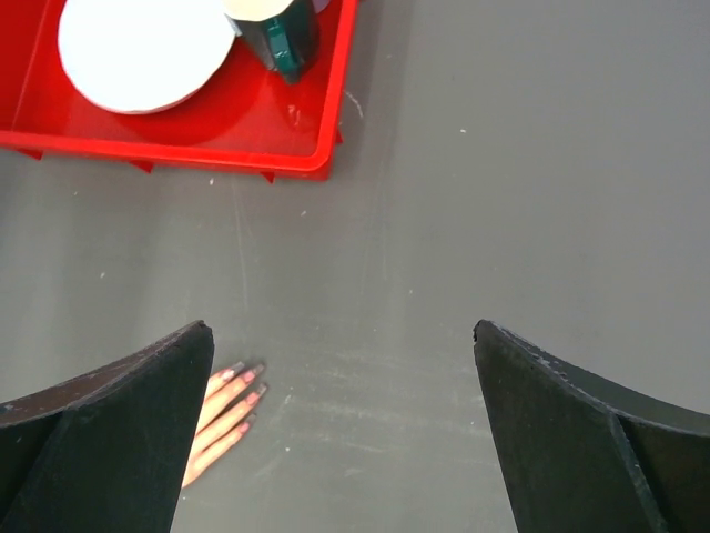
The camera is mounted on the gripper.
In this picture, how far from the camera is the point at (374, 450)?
Around 41.6 cm.
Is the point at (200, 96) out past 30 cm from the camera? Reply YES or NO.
YES.
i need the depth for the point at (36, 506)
Around 6.5 cm.
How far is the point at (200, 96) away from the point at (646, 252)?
Around 50.1 cm.
